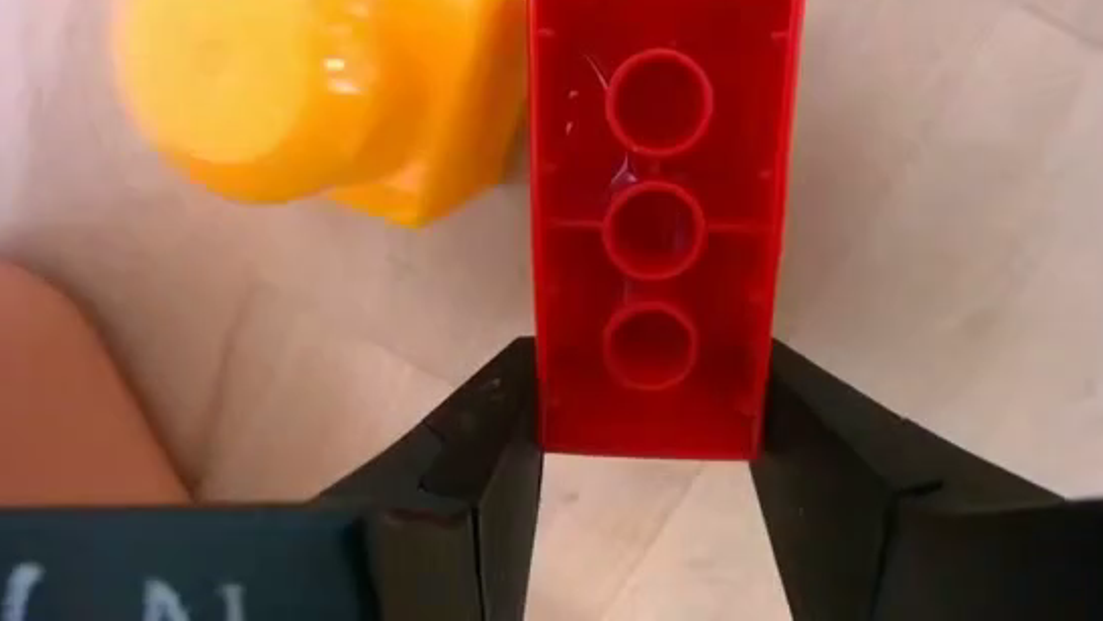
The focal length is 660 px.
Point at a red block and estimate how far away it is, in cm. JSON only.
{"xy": [662, 37], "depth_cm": 7.8}
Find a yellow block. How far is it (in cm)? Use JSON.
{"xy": [320, 51], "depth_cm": 6.8}
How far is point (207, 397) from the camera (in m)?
0.130
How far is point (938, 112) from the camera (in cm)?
9.9
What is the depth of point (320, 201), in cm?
11.6
